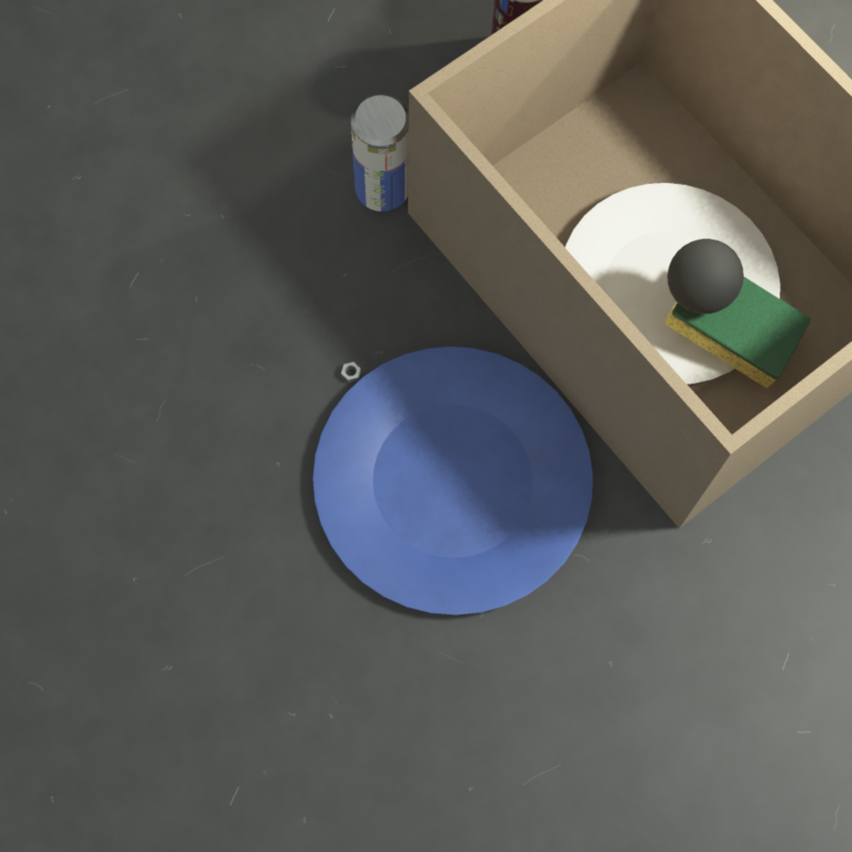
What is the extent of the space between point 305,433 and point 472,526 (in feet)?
0.580

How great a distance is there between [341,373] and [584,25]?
384mm

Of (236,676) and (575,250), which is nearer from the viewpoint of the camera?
(236,676)

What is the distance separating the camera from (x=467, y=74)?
48.65 inches

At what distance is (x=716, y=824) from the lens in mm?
1240

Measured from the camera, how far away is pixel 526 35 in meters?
1.251

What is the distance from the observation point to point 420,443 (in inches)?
52.84

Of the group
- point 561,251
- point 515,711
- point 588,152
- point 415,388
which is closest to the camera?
point 561,251

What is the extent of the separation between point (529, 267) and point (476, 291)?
0.165 m

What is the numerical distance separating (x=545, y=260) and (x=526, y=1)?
0.302m

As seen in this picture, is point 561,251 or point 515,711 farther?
point 515,711

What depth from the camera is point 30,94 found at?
145.9 cm

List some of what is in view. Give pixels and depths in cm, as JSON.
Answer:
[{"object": "sponge", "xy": [746, 332], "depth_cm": 132.6}, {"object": "ball", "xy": [705, 276], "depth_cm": 126.7}]

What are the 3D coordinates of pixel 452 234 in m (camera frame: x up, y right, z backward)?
(0.176, 0.025, -1.349)

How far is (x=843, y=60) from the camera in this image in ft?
4.874

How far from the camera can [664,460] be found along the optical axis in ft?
4.094

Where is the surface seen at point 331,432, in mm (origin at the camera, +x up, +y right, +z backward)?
(-6, -86, -1334)

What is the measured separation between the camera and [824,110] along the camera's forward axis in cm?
126.4
